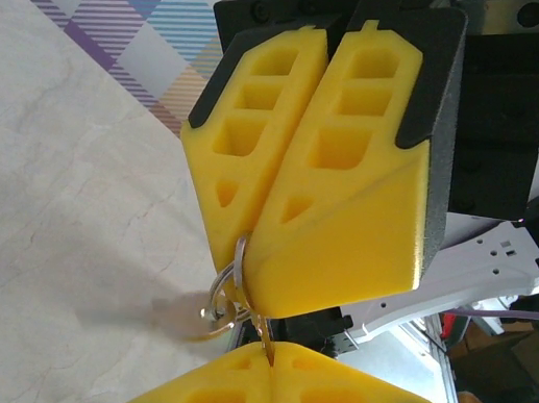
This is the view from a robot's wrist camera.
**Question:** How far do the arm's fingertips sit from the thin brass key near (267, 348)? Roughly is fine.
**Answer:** The thin brass key near (267, 348) sits 1 centimeter from the gripper's fingertips.

